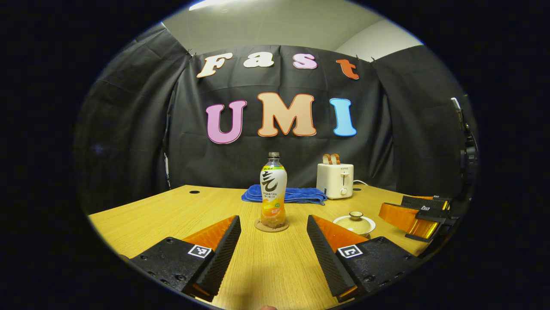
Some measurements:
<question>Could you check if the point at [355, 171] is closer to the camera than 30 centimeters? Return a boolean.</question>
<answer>false</answer>
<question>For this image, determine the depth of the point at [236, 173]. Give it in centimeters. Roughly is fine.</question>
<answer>78 centimeters, roughly.</answer>
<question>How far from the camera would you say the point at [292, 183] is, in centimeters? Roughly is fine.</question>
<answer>78 centimeters, roughly.</answer>
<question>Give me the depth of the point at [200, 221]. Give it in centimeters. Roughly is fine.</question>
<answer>Roughly 30 centimeters.</answer>
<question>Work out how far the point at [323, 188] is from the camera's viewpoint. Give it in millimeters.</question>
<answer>Approximately 571 millimeters.</answer>
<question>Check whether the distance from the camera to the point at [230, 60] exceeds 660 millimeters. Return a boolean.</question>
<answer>true</answer>
